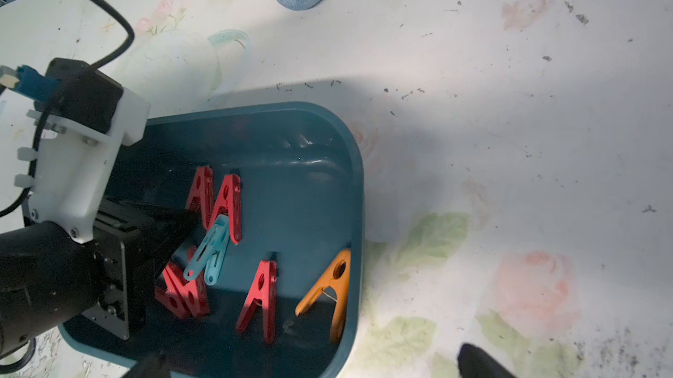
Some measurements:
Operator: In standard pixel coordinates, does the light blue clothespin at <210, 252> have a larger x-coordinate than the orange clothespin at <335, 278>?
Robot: no
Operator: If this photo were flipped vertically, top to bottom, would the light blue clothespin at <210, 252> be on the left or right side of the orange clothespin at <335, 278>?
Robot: left
